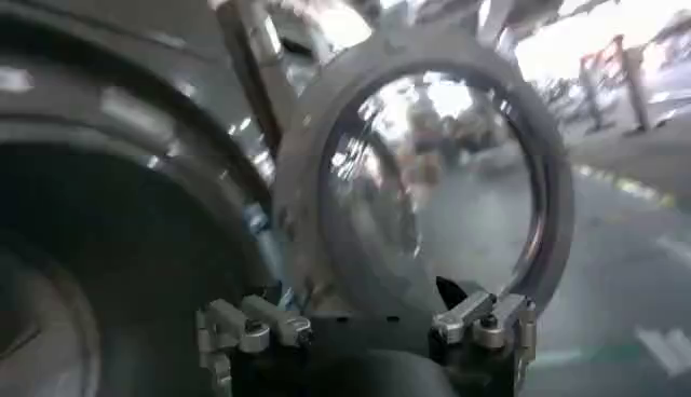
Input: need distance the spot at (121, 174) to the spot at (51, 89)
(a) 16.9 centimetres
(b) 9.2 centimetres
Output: b
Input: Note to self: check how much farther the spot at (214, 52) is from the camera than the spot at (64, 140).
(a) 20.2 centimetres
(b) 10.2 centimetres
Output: a
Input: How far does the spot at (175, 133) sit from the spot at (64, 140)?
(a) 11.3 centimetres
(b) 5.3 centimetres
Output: a
